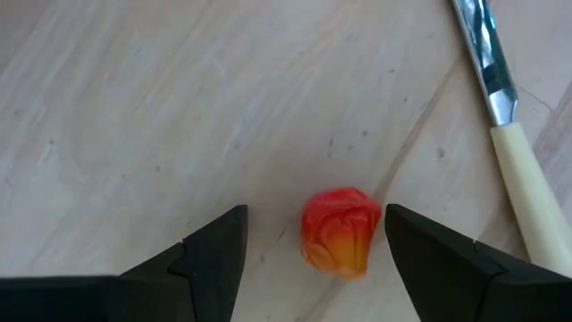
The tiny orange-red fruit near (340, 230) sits 2.1 centimetres from the gripper's fingertips.
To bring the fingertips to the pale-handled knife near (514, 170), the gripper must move 7.8 centimetres right, 1.5 centimetres up and 0.8 centimetres forward.
